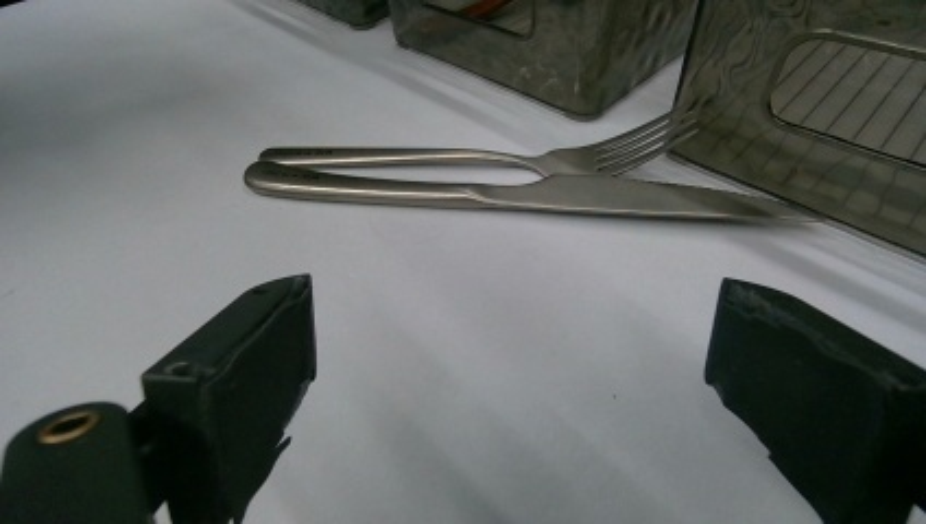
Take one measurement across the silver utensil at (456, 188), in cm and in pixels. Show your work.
Physical span ≈ 21.7 cm
Edges: (245, 178), (779, 204)
Span in pixels = √((779 - 245)² + (204 - 178)²) = 535 px
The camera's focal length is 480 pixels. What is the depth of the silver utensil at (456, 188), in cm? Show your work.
Distance from the camera = focal length · physical span / span in pixels = 480 · 21.7 / 535 = 19.5 cm
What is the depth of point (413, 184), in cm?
19.7
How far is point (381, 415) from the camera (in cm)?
13.7
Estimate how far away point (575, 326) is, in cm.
15.0
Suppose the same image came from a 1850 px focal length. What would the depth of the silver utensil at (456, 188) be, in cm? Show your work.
Distance from the camera = focal length · physical span / span in pixels = 1850 · 21.7 / 535 = 75.0 cm
